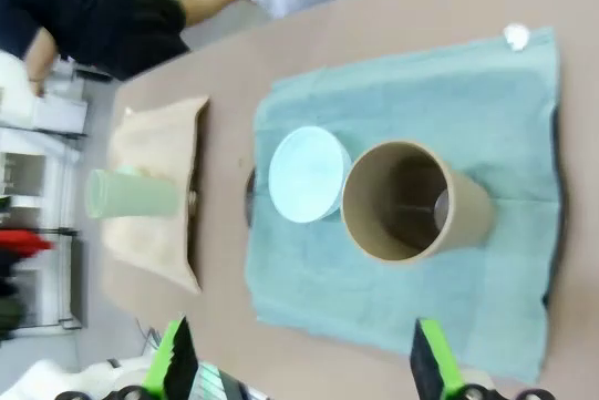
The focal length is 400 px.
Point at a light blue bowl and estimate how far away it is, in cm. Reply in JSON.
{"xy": [310, 163], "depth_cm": 46.5}
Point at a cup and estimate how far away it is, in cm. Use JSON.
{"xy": [116, 194], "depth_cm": 65.2}
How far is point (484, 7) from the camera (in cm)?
37.2
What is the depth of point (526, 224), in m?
0.333
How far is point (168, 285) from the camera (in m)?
0.765
